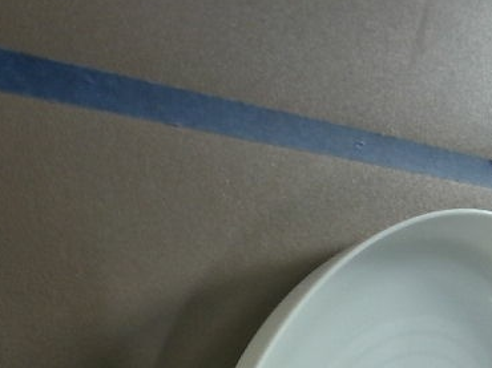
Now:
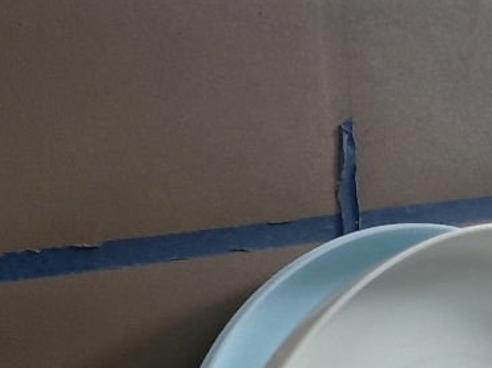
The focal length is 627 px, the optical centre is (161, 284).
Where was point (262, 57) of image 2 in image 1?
out of view
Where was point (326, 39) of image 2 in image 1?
out of view
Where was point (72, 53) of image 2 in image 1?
out of view
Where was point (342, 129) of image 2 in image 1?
out of view
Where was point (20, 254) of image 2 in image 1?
out of view
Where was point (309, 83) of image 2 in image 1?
out of view
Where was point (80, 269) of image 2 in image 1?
out of view
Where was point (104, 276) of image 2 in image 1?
out of view
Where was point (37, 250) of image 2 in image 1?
out of view
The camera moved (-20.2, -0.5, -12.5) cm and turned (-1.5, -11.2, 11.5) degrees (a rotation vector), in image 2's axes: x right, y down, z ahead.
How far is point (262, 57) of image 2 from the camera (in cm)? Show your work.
Same point in image 1: out of view, so can't triangulate
Depth by eye ≈ 23.3 cm
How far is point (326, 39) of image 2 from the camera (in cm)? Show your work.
Same point in image 1: out of view, so can't triangulate
Depth by eye ≈ 24.0 cm
